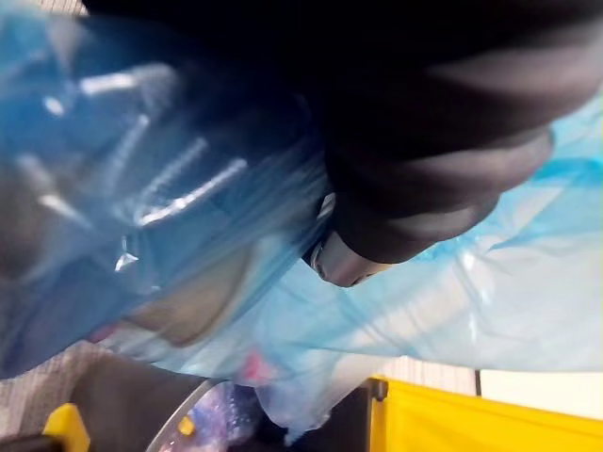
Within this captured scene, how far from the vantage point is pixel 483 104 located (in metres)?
0.04

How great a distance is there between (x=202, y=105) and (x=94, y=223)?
0.144ft

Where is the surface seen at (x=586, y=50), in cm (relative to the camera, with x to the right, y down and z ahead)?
(4.0, -2.6, 4.0)

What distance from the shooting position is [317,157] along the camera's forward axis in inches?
3.42

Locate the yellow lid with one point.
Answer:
(489, 418)

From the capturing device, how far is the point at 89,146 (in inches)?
3.03

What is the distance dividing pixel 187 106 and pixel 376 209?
0.06m

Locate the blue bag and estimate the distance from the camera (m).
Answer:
[141, 187], 0.080 m

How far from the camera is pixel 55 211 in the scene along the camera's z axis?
0.07 meters

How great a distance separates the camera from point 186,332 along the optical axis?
107 mm

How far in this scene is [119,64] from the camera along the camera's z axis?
0.08 metres

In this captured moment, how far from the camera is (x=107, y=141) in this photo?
0.08 metres

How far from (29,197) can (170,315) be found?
5.2 cm

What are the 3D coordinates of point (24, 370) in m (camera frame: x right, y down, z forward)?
(-0.116, 0.055, 0.114)

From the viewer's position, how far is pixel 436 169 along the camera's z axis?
0.06 meters

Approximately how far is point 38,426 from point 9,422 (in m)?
0.04
